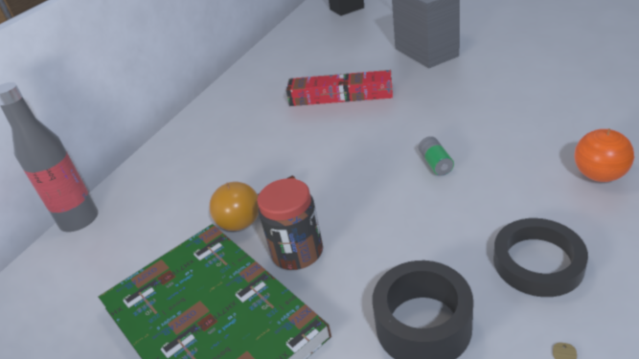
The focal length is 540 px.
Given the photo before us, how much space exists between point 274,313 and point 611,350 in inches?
14.23

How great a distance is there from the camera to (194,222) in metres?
0.807

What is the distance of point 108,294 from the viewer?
68.8cm

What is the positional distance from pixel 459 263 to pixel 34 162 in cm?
57.9

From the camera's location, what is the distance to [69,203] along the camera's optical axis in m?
0.804

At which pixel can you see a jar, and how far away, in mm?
(290, 223), 647 mm

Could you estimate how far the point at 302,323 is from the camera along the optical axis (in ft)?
1.998

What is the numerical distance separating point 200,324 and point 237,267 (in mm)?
87

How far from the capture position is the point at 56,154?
764 millimetres

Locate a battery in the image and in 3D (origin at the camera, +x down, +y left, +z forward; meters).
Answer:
(436, 156), at (-0.034, -0.173, 0.792)

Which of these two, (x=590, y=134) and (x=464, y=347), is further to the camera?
(x=590, y=134)

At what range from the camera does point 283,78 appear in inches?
43.93

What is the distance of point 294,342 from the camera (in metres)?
0.591

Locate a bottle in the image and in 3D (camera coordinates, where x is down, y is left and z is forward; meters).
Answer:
(46, 163), at (-0.023, 0.373, 0.758)

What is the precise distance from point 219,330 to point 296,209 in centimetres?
16.1

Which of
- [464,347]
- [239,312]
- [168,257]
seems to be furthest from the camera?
[168,257]

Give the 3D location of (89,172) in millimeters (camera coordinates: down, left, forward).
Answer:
(-12, 388, 934)

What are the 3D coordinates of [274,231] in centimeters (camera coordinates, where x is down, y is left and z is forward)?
(6.2, 5.4, 65.7)

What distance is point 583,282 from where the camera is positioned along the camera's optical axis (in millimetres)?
619

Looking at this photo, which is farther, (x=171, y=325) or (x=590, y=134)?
(x=590, y=134)
